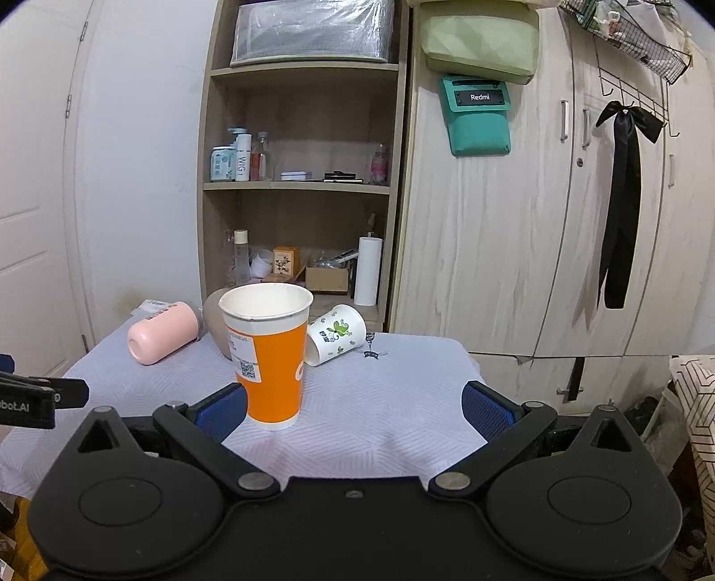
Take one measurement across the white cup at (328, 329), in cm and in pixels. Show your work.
True size ≈ 5.5 cm
Opposite edges: (322, 315), (340, 354)
Size in pixels = √((340 - 322)² + (354 - 315)²) = 43 px
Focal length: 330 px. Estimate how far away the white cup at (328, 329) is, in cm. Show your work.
Distance from the camera = focal length · true size / size in pixels = 330 · 5.5 / 43 = 42.2 cm
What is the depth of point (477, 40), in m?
0.426
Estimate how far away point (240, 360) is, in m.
0.275
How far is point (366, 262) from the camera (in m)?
0.819
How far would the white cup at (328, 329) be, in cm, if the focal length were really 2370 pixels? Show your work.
Distance from the camera = focal length · true size / size in pixels = 2370 · 5.5 / 43 = 303.1 cm
